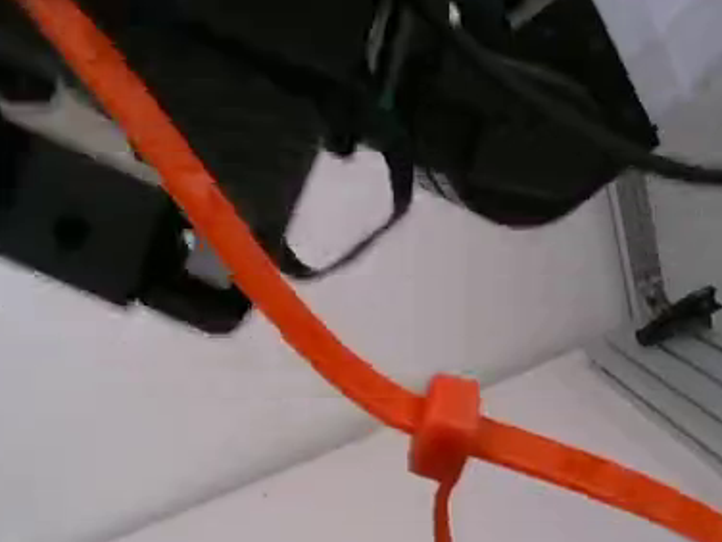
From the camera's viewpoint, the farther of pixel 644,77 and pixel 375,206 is pixel 375,206.
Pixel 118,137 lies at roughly one hundred thirty-four millimetres from the camera.
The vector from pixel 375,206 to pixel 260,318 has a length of one hundred eighty millimetres.
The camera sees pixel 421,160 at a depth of two hundred thirteen millimetres.
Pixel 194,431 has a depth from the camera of eight hundred eighty-eight millimetres.
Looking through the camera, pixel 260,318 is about eight hundred sixty-four millimetres away.
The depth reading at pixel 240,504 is eight hundred seventy-one millimetres.
